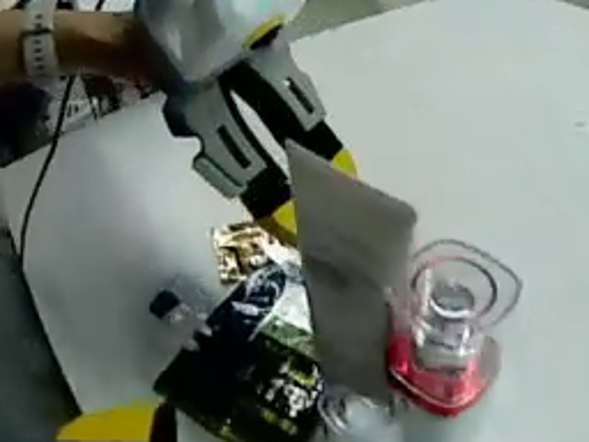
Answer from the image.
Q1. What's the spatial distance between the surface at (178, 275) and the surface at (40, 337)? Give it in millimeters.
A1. Close to 141 millimeters.

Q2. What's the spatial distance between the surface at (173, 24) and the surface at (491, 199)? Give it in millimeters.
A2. Close to 330 millimeters.

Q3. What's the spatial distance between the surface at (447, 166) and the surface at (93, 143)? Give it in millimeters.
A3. Close to 439 millimeters.

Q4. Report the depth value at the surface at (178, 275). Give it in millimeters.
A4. Approximately 399 millimeters.

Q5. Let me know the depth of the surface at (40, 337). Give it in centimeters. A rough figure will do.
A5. Close to 37 centimeters.

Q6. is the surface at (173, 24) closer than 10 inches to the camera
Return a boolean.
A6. true

